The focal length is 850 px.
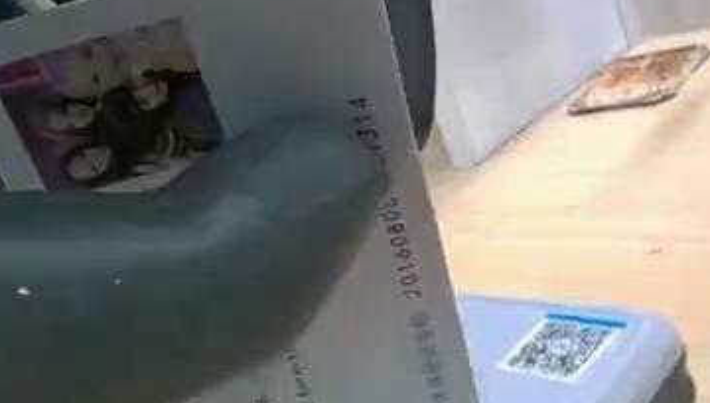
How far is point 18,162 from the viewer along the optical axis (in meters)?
0.126

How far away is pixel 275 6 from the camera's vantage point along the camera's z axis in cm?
11.7

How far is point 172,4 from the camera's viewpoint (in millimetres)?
116

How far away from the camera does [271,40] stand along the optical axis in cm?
11.9

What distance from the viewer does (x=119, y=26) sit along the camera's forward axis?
117mm

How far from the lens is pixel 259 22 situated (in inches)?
4.66

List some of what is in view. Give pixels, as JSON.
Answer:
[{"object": "card", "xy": [357, 362]}]

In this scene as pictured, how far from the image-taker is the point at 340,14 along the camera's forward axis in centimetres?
11.9
